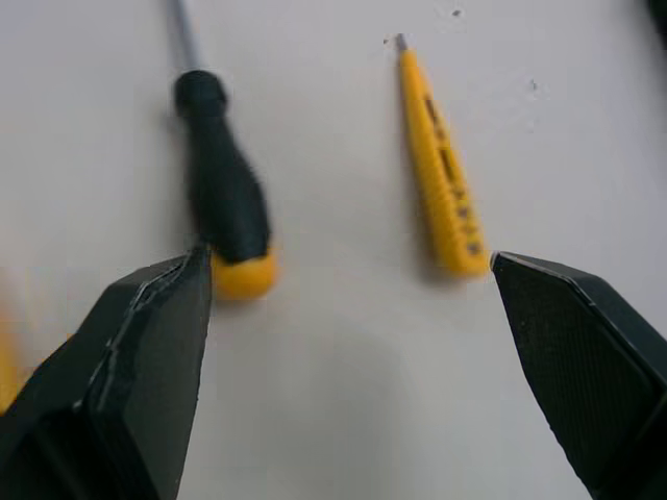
From this vantage point, how far off is the slim yellow tester screwdriver at pixel (438, 172)? In cm, please. Reply in plain English.
=> The depth of the slim yellow tester screwdriver at pixel (438, 172) is 16.0 centimeters.
Determine the distance from the slim yellow tester screwdriver at pixel (438, 172) to the surface at (126, 303). In cm, please. Reply in plain English.
=> Measured point to point, the slim yellow tester screwdriver at pixel (438, 172) and the surface at (126, 303) are 12.7 centimeters apart.
Which is the far one, the surface at (393, 274) or the surface at (612, 327)? Reply in plain English.
=> Of the surface at (393, 274) and the surface at (612, 327), the one with the larger depth is the surface at (393, 274).
Please tell me the depth of the surface at (126, 303) as seen from the camera. In cm, please. Reply in plain English.
=> Seen from the camera, the surface at (126, 303) lies at a depth of 6.4 centimeters.
I need to know: is the surface at (590, 420) nearer the camera than the surface at (372, 388) is? Reply YES or NO.
=> YES
What's the depth to the surface at (440, 255)? In cm, please. Reply in plain English.
=> The distance from the camera to the surface at (440, 255) is 15.3 centimeters.
Estimate how far from the lens the surface at (246, 306) is. In cm, please. Reply in plain English.
=> From where the picture was taken, the surface at (246, 306) is about 13.7 centimeters away.
